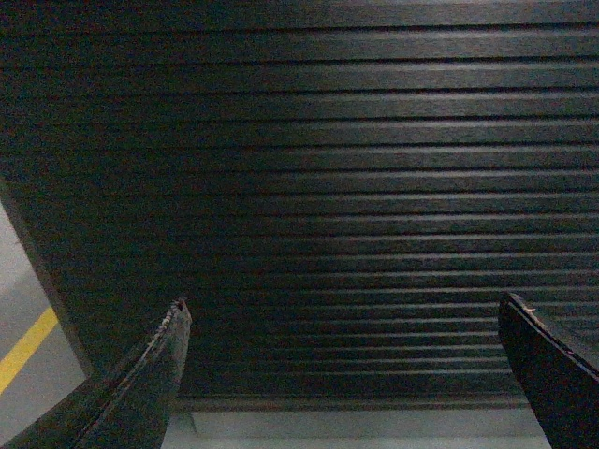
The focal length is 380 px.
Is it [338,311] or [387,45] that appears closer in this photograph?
[387,45]

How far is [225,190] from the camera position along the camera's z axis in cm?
34.9

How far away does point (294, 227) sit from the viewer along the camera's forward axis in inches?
14.52

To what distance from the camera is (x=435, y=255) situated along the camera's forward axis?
38.6 cm

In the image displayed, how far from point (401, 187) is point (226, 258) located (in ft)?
0.613

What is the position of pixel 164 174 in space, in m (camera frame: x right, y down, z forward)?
(-0.130, -0.054, 0.342)

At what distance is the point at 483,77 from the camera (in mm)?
299

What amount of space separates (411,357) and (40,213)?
435 millimetres

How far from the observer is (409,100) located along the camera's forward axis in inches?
12.15

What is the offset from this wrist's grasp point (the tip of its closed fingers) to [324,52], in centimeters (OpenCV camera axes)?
(0.4, -16.3, 19.0)

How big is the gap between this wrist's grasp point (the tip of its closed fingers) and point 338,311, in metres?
0.335

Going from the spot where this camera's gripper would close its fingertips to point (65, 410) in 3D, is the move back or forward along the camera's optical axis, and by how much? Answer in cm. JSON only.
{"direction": "back", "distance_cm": 3.5}

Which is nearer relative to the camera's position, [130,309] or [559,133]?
[559,133]

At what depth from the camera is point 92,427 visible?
0.062 m

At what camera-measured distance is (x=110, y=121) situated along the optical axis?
317 millimetres

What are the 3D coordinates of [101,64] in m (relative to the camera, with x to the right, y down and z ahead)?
(-0.162, -0.134, 0.294)

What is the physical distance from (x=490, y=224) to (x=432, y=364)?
202mm

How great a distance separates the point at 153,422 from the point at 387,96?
29.2 centimetres

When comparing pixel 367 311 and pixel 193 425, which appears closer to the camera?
pixel 367 311

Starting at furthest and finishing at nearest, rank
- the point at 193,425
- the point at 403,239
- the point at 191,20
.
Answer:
the point at 193,425
the point at 403,239
the point at 191,20

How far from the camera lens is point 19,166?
0.336m

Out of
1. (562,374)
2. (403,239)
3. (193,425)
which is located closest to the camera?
(562,374)

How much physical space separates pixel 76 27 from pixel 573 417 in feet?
1.195

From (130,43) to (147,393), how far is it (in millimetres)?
295

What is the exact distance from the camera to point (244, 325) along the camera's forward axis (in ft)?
1.436

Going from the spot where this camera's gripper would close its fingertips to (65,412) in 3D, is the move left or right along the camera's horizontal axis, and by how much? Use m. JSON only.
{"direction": "left", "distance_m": 0.051}

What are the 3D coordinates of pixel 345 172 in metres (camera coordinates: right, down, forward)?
(0.034, -0.055, 0.342)
